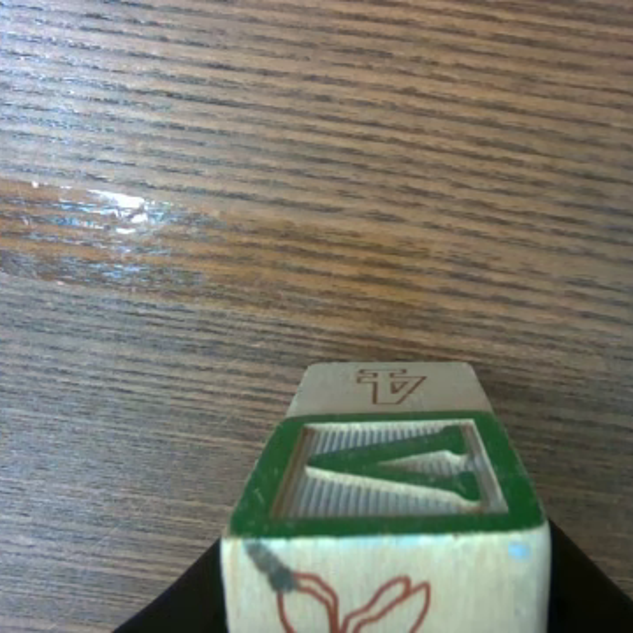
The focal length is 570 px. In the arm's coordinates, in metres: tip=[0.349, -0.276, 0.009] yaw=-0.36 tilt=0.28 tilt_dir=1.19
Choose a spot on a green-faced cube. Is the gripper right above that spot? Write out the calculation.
Green-faced cube: pixel (385, 538)
Where the gripper would land: (391, 468)
Gap right in the picture ≈ -0.001 m
Gap up in the picture ≈ 0.019 m, ignoring height (the point only appears below the landing spot because of the viewpoint)
Picture right, in the arm's axes = (cos(yaw), sin(yaw)) = (cos(-0.36), sin(-0.36)) = (0.936, -0.352)
Picture up, in the arm's axes = (-sin(yaw), cos(yaw)) = (0.352, 0.936)
Move = gap right × picture right + gap up × picture up = -0.001 × (0.936, -0.352) + 0.019 × (0.352, 0.936) = (0.006, 0.018) m
New position = tip + move = (0.349, -0.276) + (0.006, 0.018) = (0.355, -0.258) m
Length of the move = √(0.006² + 0.018²) = 0.019 m
Lined up (within 0.02 m)? 0.019 < 0.02, so yes
